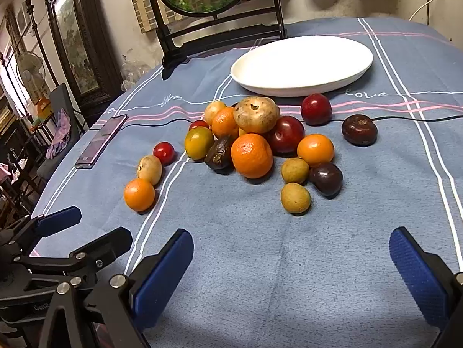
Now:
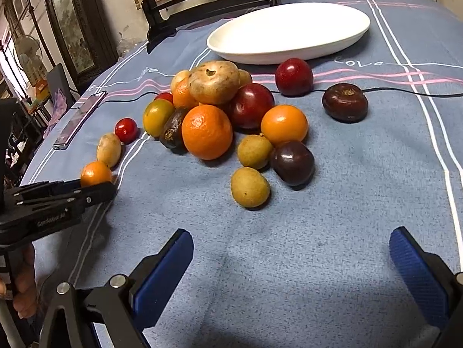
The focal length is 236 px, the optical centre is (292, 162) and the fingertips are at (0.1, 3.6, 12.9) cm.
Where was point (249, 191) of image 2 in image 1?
[298, 200]
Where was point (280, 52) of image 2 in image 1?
[301, 87]
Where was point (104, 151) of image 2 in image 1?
[148, 171]
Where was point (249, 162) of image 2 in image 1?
[293, 179]
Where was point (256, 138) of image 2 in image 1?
[297, 160]
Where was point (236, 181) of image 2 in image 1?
[287, 193]
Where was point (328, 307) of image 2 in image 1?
[363, 280]
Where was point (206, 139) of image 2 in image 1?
[255, 162]
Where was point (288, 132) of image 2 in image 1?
[321, 155]
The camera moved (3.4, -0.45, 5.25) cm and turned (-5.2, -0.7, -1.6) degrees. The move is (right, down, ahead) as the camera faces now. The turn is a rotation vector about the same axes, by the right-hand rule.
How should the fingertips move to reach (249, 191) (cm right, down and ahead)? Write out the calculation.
Same point in image 1: (298, 200)
Lens distortion: small
Corrected for the turn = (298, 200) rotated by (5.2, 0.7, 1.6) degrees = (300, 178)
Parallax in x = 300 − 249 = 51 px
Pixels from centre = 300 − 292 = 8 px
Depth = (focal length × move right − pixels from centre × move ahead) / parallax = (236 × 3.4 − 8 × 5.25) / 51 = (802.4 − 42) / 51 = 760.4 / 51 = 14.9 cm
Right of the camera = (x − centre x) × depth / focal length = (249 − 292) × 14.9 / 236 = -2.7 cm
Down from the camera = (y − centre y) × depth / focal length = (191 − 162) × 14.9 / 236 = 1.8 cm
Offset = (right, down, depth) − fingertips = (-2.7, 1.8, 14.9) − (0.1, 3.6, 12.9) = (-2.8, -1.8, 2.0) cm
Between the fingers? no
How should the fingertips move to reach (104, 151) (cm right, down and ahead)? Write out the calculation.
Same point in image 1: (148, 171)
Lens distortion: too large to triangulate
Depth by eye ≈ 19.9 cm
Right of the camera ≈ -20.7 cm
Down from the camera ≈ -1.2 cm
Offset = (right, down, depth) − fingertips = (-20.7, -1.2, 19.9) − (0.1, 3.6, 12.9) = (-20.8, -4.8, 7.0) cm
Between the fingers? no
